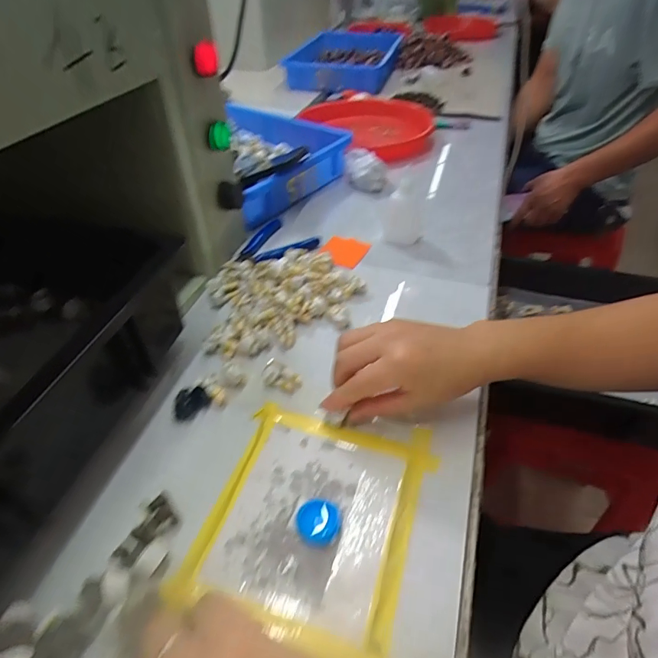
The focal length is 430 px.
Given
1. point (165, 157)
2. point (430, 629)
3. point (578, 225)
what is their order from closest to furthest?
point (430, 629), point (165, 157), point (578, 225)

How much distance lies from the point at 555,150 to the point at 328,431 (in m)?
1.033

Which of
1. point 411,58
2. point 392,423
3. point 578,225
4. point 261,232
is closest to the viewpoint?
point 392,423

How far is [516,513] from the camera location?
1.148 m

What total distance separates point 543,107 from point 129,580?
1317mm

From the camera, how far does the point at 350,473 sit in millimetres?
317

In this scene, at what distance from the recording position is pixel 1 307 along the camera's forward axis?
0.428 m

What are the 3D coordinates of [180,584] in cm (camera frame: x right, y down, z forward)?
(-9.1, 15.7, 26.1)

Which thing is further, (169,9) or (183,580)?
(169,9)

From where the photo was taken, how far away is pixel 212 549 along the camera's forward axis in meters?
0.279

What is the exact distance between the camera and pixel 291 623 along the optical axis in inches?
9.61

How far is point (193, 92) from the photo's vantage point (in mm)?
399

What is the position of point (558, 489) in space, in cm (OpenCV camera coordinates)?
(60.6, 42.2, 112.4)

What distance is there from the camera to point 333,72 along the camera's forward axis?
1017mm

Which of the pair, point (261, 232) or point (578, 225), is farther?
point (578, 225)

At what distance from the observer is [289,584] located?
261mm

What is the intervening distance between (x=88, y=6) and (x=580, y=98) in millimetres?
1024

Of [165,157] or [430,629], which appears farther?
[165,157]

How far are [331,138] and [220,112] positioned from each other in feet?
0.936

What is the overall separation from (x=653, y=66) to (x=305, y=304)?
84.6cm

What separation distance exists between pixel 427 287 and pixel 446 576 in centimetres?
30.1

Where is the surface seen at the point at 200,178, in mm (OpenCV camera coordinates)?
(-135, -158, 448)

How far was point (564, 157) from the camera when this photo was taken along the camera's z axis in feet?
3.349
